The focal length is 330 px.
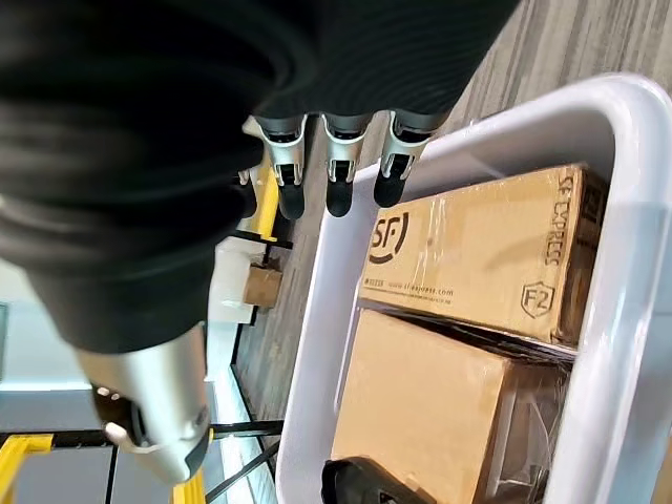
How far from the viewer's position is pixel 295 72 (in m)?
0.061

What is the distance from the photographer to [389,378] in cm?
40.7

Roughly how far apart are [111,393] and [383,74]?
93mm

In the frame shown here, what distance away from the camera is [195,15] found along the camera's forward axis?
43 mm

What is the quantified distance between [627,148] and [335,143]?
14.9 centimetres

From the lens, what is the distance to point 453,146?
28.1 cm

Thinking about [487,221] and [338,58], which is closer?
[338,58]

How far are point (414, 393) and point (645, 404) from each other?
0.227 m

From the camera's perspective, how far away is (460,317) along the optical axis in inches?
11.76

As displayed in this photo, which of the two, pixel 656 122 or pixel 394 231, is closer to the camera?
pixel 656 122

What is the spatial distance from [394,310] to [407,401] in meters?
0.120

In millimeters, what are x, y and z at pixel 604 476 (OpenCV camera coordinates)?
(140, 103, 161)

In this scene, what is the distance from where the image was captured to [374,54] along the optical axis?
6.5 cm

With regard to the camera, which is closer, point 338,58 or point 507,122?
point 338,58

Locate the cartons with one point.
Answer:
[483, 247]

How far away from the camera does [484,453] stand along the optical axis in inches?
11.40

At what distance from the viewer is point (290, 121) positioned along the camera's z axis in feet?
0.393

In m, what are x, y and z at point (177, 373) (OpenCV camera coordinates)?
(-0.033, 0.024, 0.076)
